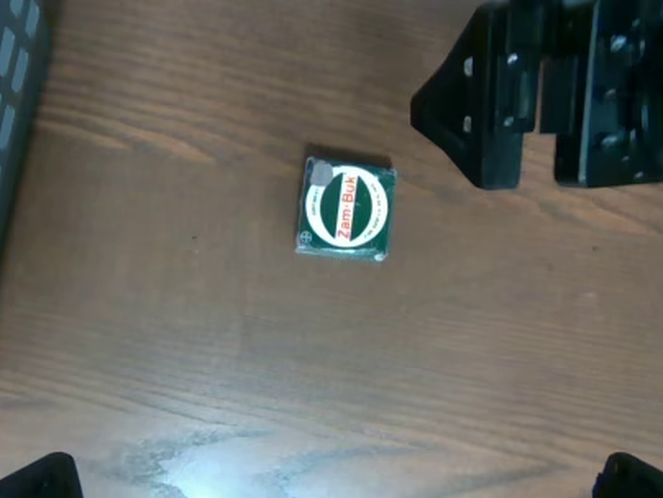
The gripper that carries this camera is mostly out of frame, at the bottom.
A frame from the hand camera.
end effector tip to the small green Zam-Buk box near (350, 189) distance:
28.9 cm
